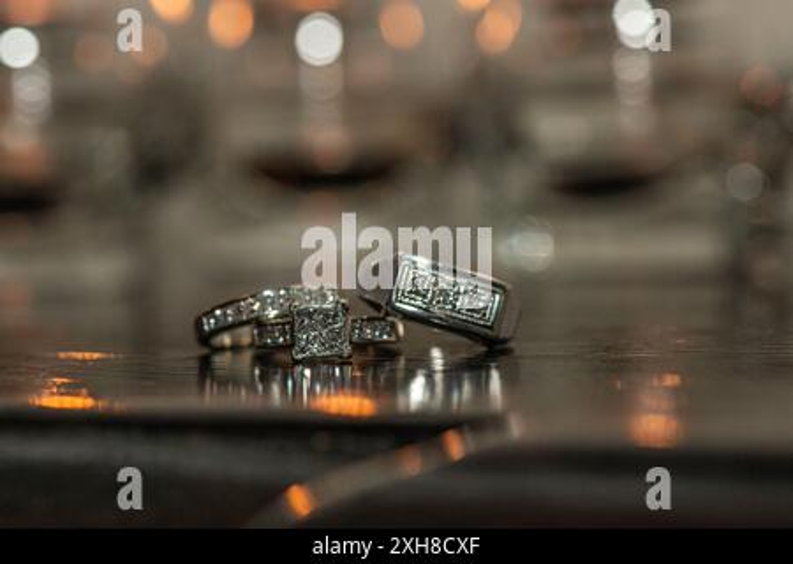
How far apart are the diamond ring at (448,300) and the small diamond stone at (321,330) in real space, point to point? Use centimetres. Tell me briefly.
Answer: Close to 2.1 cm.
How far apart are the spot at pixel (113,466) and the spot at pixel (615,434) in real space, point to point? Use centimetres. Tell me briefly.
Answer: Close to 5.7 cm.
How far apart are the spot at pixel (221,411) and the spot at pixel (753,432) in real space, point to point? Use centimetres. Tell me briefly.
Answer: Close to 5.9 cm.
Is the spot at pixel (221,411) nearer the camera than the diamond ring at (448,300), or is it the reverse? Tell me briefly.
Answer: The spot at pixel (221,411) sits closer.
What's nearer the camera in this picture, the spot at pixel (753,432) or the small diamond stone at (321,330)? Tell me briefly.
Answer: I'd say the spot at pixel (753,432).
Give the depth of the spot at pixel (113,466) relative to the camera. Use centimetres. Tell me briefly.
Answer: Its depth is about 21.8 cm.
